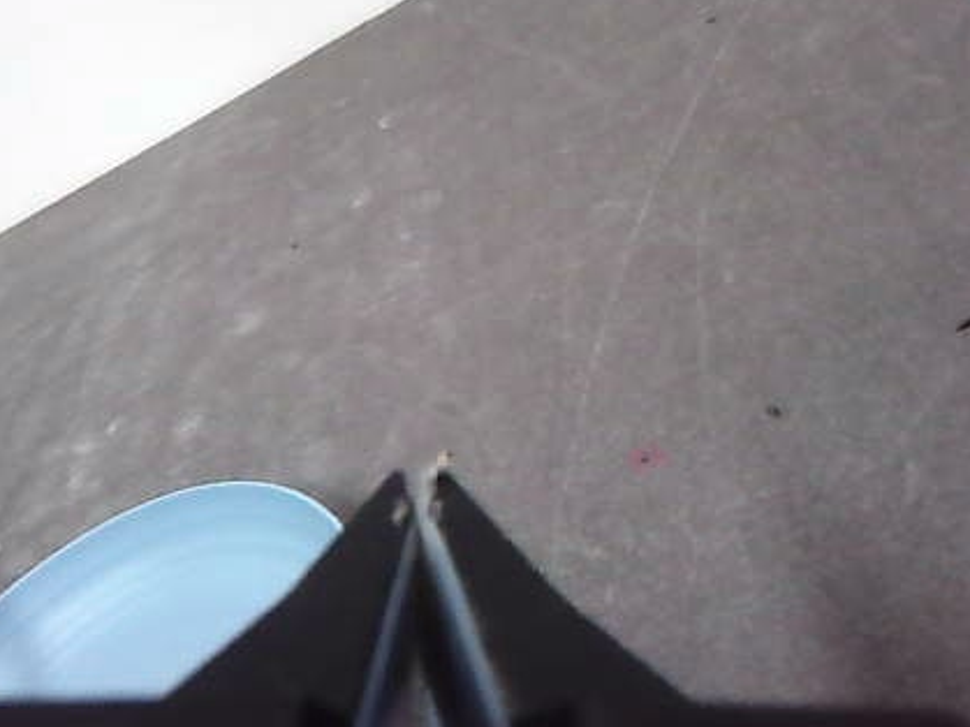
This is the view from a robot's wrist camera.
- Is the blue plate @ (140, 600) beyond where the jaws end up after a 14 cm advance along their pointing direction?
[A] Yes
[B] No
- [A] Yes
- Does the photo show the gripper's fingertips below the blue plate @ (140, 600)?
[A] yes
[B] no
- [B] no
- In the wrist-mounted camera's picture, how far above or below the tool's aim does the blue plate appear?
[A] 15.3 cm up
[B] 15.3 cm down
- [B] 15.3 cm down
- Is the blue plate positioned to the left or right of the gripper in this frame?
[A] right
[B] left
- [B] left
